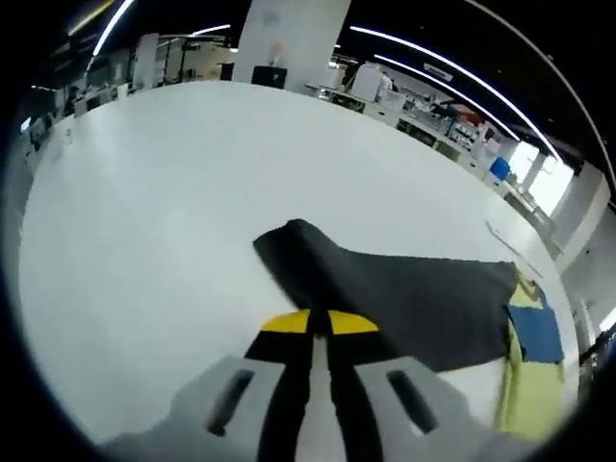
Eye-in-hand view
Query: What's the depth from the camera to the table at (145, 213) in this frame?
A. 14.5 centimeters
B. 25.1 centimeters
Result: A. 14.5 centimeters
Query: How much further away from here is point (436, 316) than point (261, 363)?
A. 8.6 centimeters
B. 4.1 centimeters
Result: A. 8.6 centimeters
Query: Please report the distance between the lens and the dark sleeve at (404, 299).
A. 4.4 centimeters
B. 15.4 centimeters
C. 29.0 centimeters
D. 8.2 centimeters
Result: B. 15.4 centimeters
